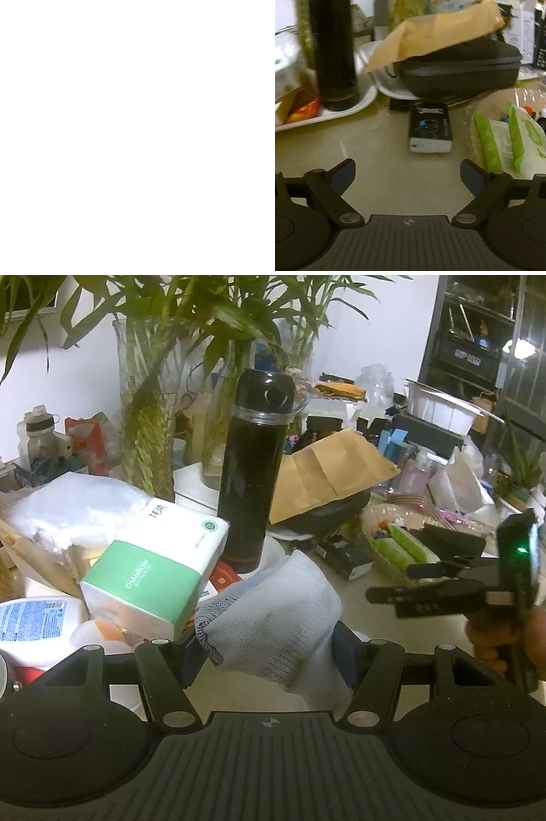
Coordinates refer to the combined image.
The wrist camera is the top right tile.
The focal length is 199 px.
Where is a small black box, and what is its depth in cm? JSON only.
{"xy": [429, 127], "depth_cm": 21.4}
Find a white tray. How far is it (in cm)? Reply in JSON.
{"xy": [348, 113], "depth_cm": 24.8}
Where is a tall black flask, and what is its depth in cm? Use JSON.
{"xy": [332, 41], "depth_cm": 21.9}
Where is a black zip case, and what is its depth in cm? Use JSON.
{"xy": [462, 71], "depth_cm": 24.2}
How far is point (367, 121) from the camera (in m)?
0.259
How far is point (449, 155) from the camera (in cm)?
21.3
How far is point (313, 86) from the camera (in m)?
0.284
